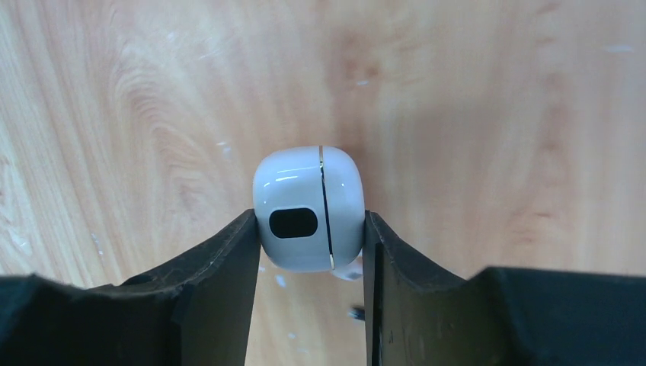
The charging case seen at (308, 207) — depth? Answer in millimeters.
125 millimeters.

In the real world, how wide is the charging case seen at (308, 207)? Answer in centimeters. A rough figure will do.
4 centimeters.

